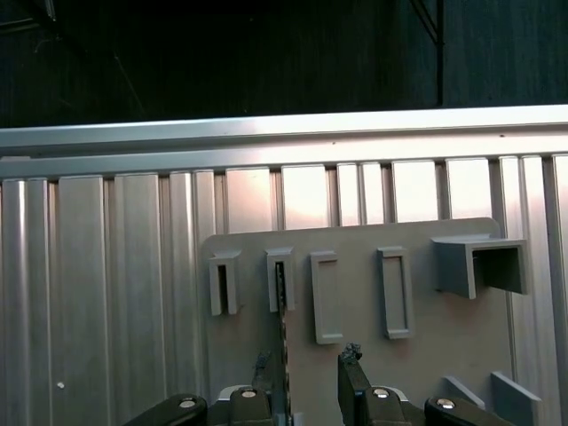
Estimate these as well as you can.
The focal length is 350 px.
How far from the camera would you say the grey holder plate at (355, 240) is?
0.243 meters
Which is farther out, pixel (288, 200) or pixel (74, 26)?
pixel (74, 26)
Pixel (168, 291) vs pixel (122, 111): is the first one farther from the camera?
no
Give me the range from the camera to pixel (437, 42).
1.003 meters
